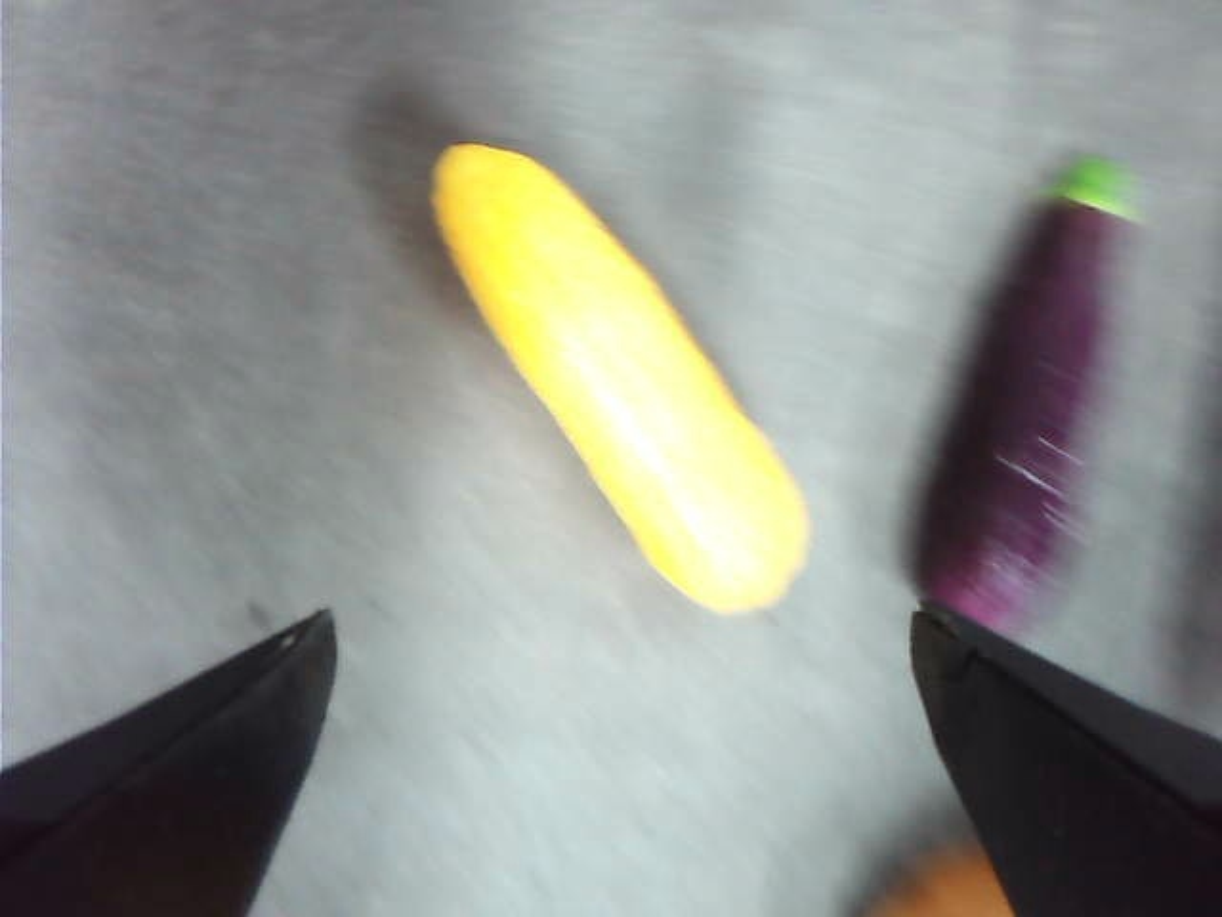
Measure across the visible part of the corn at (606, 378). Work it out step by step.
Physical span: about 4.1 cm
Endpoints: (553, 415), (684, 326)
Apparent span = sqrt((684 - 553)^2 + (415 - 326)^2) = 158 px
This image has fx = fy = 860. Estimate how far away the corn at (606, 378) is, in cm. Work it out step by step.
Distance = focal length * physical span / apparent span = 860 * 4.1 / 158 = 22.3 cm
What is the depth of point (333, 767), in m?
0.226
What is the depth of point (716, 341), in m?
0.259
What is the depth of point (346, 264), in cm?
21.7
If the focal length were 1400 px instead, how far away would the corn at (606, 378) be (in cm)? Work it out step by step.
Distance = focal length * physical span / apparent span = 1400 * 4.1 / 158 = 36.3 cm
